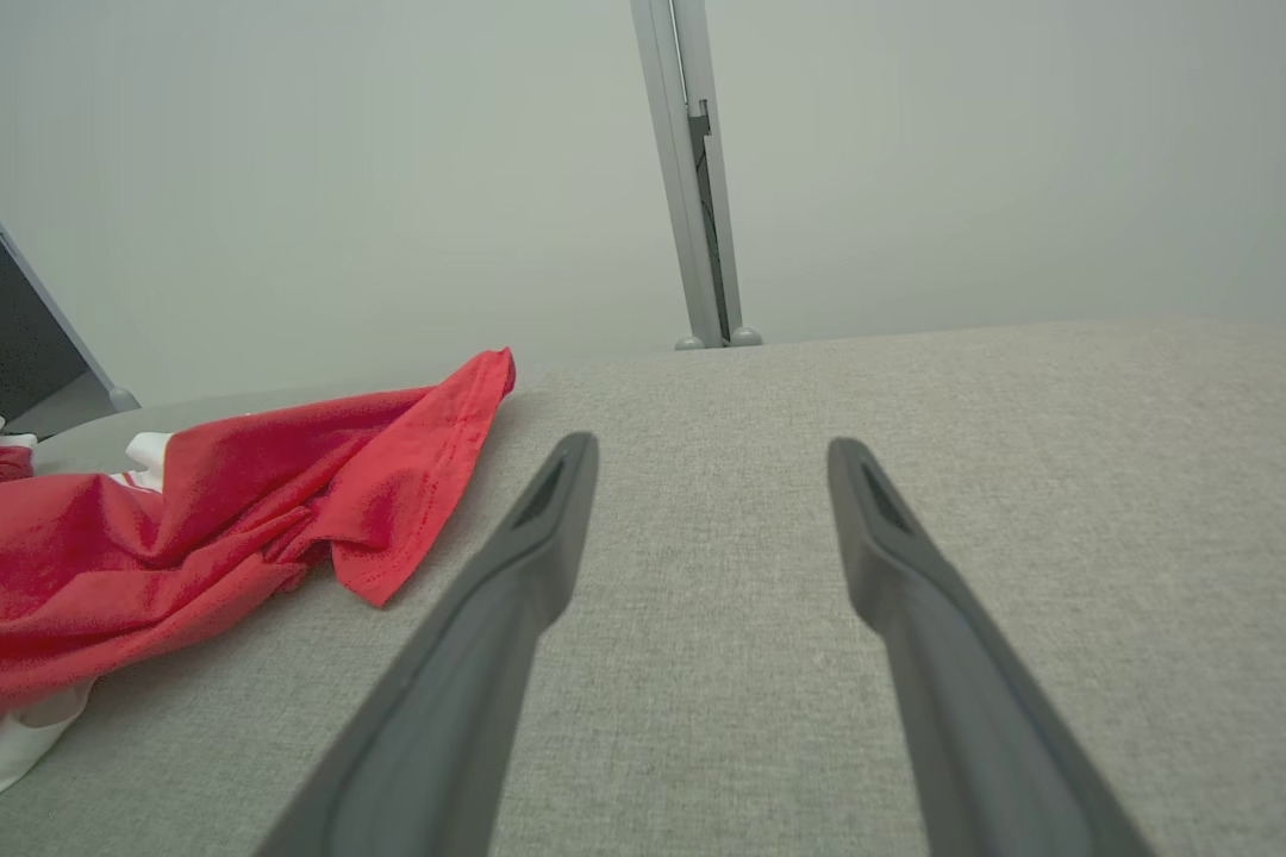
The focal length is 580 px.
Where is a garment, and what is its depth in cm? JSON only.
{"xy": [118, 569], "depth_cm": 21.9}
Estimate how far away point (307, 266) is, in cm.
72.6
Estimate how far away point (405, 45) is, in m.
0.575
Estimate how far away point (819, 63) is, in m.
0.549
